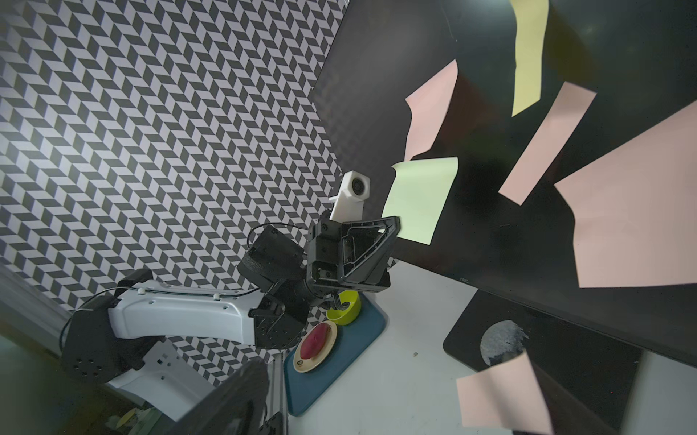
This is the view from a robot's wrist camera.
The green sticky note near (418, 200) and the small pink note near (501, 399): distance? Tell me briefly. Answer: About 17.5 cm apart.
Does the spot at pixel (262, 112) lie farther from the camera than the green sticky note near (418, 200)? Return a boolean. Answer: true
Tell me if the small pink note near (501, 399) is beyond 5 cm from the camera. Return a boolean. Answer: true
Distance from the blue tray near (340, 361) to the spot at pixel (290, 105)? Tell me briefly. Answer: Looks like 64.2 cm.
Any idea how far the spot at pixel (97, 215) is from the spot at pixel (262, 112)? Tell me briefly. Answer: Roughly 45.2 cm in a straight line.
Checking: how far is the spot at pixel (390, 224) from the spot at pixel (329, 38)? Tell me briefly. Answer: Looks like 66.2 cm.
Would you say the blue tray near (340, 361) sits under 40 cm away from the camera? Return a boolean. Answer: false
